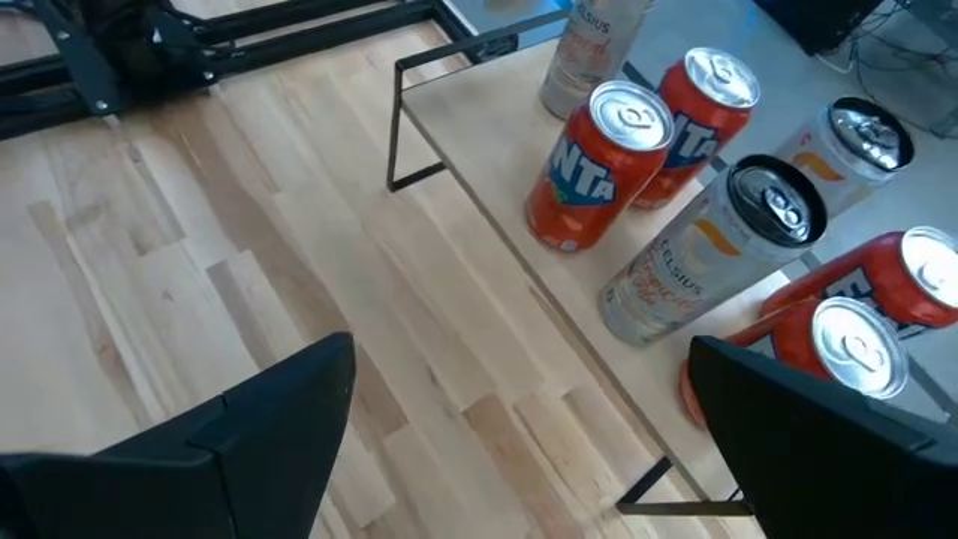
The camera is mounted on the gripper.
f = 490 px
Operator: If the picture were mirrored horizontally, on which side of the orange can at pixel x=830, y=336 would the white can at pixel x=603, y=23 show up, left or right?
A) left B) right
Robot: B
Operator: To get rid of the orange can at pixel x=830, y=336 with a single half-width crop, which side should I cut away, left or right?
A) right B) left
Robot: A
